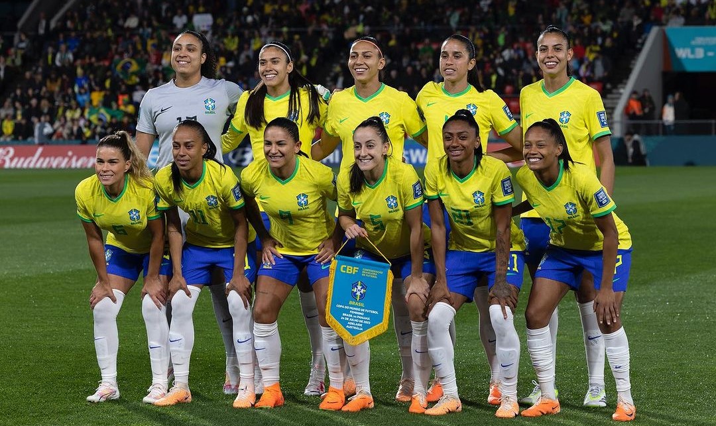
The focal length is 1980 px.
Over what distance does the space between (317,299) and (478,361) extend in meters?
2.55

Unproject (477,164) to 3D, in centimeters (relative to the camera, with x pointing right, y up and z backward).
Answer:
(68, 28, -1132)

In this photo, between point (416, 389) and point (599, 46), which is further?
point (599, 46)

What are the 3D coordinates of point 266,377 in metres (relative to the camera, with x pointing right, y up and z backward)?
(-0.55, -0.98, -11.77)

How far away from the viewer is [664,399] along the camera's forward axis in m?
11.8

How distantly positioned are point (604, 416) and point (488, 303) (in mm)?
1113

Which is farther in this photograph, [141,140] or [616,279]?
[141,140]

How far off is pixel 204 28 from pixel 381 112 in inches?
2304

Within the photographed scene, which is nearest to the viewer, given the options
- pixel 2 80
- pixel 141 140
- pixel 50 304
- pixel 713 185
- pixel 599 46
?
pixel 141 140

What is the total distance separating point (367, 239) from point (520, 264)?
904 mm

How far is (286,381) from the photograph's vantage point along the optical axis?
42.8ft

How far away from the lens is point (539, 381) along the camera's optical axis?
11.3 metres

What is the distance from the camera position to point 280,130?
37.6 ft

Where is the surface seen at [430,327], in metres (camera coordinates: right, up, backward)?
(0.41, -0.64, -11.09)

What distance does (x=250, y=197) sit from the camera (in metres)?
12.0

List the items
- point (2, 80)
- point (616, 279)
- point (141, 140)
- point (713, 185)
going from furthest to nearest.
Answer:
point (2, 80) > point (713, 185) > point (141, 140) > point (616, 279)

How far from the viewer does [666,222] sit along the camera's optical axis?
97.6 feet

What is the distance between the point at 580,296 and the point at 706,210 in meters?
21.3

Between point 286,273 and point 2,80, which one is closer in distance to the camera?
point 286,273

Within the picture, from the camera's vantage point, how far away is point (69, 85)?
66875 mm

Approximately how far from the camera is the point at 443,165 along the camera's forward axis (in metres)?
11.4

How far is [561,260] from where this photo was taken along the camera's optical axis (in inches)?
448

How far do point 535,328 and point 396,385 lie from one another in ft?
5.98
